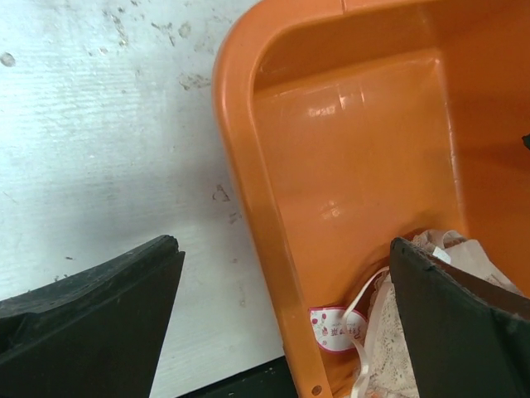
can u tell if the small white label at x=329, y=327 is left or right of gripper
Right
Compute the distance along the gripper's forward axis from the finger tips to the small white label at x=329, y=327. I need it in metres.
0.03 meters
